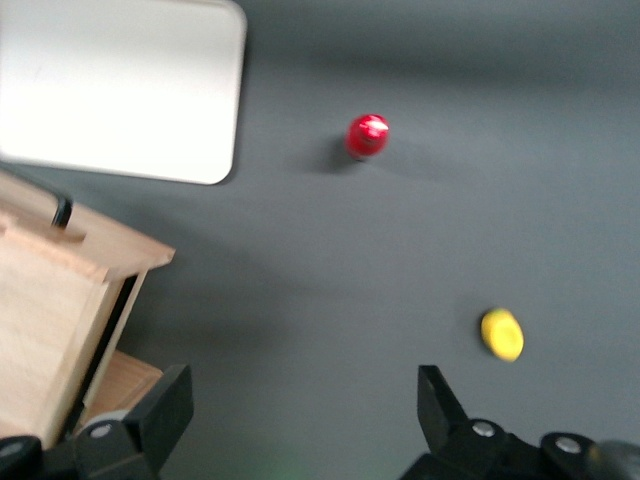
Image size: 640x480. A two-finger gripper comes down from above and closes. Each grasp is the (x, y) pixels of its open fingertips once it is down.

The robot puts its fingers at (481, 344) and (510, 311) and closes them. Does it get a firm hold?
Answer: Yes

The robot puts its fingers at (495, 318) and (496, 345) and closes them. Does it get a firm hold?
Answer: No

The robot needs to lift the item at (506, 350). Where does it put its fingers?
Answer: [[472, 334], [524, 332]]

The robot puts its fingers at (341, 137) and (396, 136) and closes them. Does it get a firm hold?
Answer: Yes

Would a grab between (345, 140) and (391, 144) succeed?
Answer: Yes

